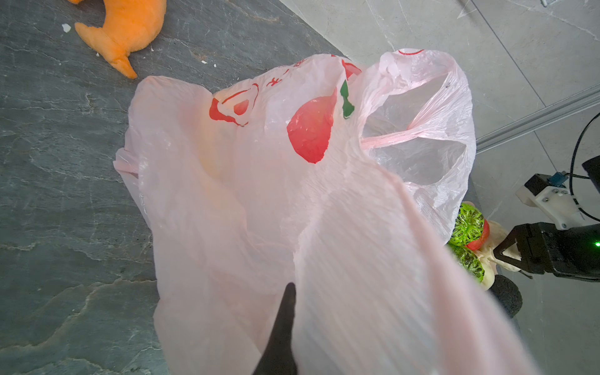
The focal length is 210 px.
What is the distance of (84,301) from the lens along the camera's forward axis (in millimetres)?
156

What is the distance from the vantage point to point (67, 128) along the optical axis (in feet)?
0.611

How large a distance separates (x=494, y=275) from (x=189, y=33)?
629 mm

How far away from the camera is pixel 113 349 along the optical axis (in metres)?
0.155

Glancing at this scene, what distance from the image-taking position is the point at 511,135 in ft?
2.287

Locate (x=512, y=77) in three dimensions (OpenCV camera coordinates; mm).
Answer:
(576, -253, 569)

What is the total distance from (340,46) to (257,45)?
26.2cm

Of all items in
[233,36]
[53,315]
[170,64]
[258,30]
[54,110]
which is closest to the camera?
[53,315]

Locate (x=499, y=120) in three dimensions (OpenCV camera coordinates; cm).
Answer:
(65.6, -17.5, 68.8)

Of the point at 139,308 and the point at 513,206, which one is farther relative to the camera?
the point at 513,206

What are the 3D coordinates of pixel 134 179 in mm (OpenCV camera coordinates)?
(-149, 1, 189)

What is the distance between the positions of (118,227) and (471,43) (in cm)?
74.6

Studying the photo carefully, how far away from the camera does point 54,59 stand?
0.653 ft

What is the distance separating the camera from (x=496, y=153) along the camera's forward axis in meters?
0.728

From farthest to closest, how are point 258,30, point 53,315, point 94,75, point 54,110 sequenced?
point 258,30 → point 94,75 → point 54,110 → point 53,315

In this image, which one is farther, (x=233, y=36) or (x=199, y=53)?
(x=233, y=36)

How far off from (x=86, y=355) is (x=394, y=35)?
0.685m

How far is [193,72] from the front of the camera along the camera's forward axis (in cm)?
27.5

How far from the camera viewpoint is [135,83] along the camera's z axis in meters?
0.231

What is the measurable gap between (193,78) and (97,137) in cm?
12.6

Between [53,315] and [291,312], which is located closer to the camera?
[291,312]

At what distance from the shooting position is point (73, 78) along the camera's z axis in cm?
20.2

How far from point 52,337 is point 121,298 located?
0.038 meters
